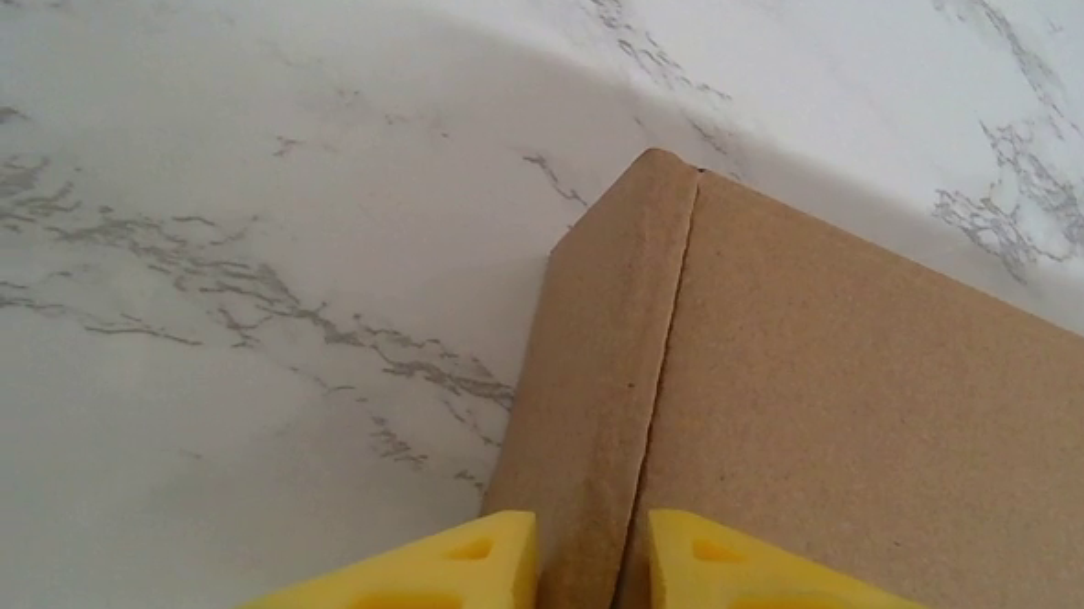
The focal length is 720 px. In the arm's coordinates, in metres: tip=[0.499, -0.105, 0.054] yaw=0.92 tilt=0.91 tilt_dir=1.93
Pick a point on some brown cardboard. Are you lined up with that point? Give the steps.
Brown cardboard: pixel (866, 413)
Spot straight below the gripper: (591, 550)
Offset right in the picture ≈ 0.045 m
Offset up in the picture ≈ 0.020 m
Picture right, in the arm's axes = (cos(yaw), sin(yaw)) = (cos(0.92), sin(0.92)) = (0.606, 0.796)
Picture up, in the arm's axes = (-sin(yaw), cos(yaw)) = (-0.796, 0.606)
Move = offset right × picture right + offset up × picture up = 0.045 × (0.606, 0.796) + 0.020 × (-0.796, 0.606) = (0.011, 0.048) m
New position = tip + move = (0.499, -0.105) + (0.011, 0.048) = (0.510, -0.057) m
Length of the move = √(0.011² + 0.048²) = 0.049 m
Lined up (within 0.02 m)? 0.049 ≥ 0.02, so no
